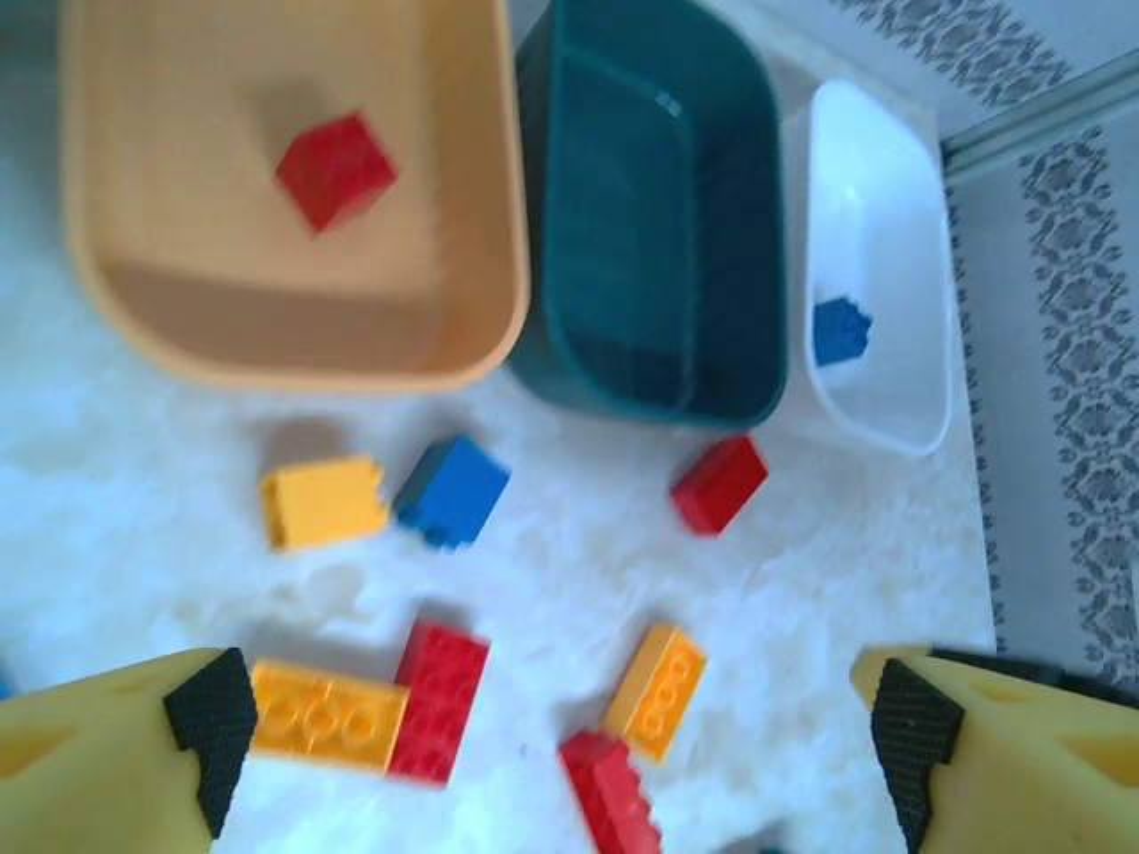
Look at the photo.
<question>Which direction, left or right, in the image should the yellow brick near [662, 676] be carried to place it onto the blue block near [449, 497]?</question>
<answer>left</answer>
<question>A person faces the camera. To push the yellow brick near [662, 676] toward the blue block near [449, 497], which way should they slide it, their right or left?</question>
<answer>right</answer>
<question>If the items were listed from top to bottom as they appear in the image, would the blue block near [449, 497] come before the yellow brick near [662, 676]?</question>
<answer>yes</answer>
